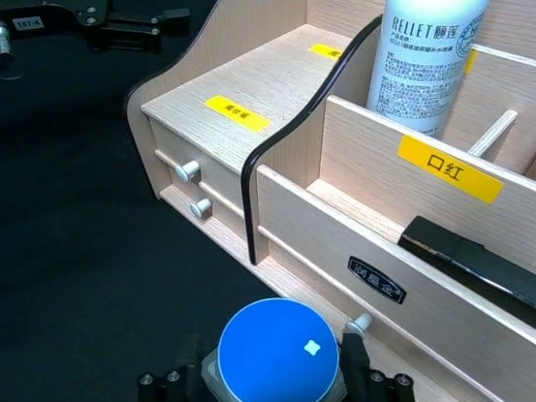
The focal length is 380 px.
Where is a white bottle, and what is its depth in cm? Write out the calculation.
Position in the image: (431, 49)
Edges: (379, 38), (465, 66)
Apparent size = √((465 - 379)² + (66 - 38)²) = 90 px
True size ≈ 4.3 cm
Depth = focal length × true size / apparent size = 380 × 4.3 / 90 = 18.2 cm
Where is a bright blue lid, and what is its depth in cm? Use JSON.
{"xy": [278, 355], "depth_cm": 16.8}
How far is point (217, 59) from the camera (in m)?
0.283
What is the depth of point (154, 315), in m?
0.247
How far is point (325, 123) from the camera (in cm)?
22.2
